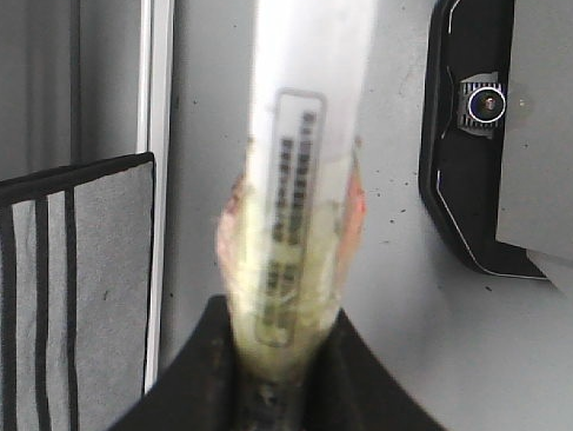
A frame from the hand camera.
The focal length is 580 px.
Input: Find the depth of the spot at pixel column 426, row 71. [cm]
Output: around 95 centimeters
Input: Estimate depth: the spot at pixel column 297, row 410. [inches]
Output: around 4 inches
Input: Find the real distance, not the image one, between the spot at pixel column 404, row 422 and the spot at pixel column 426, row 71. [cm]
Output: around 93 centimeters
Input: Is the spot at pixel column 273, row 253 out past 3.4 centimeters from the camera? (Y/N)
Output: Y
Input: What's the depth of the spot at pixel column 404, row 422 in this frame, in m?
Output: around 0.08 meters
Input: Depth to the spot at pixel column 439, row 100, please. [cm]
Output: around 92 centimeters
